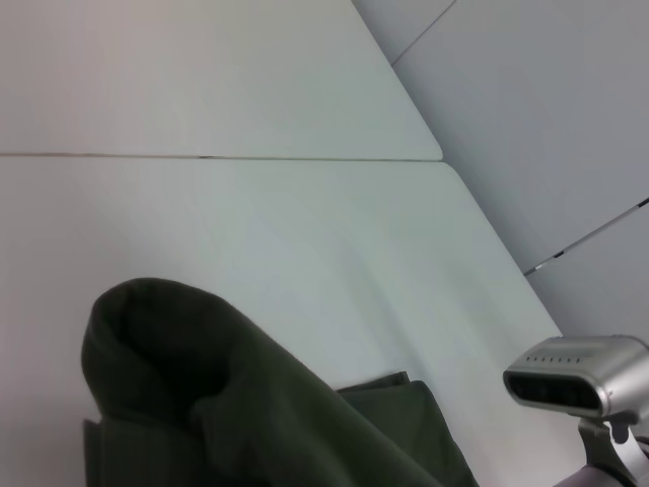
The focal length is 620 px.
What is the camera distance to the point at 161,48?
59.6cm

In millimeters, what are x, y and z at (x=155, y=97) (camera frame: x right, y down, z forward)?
(-144, -133, 551)

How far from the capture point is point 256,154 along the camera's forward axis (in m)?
0.604

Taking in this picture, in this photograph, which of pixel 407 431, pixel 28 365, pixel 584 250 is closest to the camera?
pixel 28 365

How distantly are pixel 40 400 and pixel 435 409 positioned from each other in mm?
325

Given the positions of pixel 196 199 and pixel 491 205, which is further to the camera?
pixel 491 205

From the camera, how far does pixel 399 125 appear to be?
2.815ft

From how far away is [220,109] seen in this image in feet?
1.986

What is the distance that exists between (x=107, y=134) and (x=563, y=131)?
0.594m

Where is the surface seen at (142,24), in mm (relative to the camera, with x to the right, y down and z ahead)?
(-168, -213, 597)

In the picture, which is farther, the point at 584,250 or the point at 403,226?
the point at 584,250

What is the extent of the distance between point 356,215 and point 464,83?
1.153ft

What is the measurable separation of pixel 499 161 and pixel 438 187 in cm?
11.3

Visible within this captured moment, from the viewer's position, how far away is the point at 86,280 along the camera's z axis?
0.406 metres

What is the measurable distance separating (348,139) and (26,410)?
498 millimetres

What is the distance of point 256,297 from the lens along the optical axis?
497 millimetres

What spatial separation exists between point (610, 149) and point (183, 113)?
54.2cm

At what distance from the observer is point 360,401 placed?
0.486 meters

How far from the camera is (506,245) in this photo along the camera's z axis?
0.889 metres

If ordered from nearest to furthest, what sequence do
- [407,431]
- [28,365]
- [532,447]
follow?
[28,365] < [407,431] < [532,447]

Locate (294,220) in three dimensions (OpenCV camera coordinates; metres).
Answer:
(-0.022, -0.026, 0.586)

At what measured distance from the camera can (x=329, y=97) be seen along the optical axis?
0.767 meters
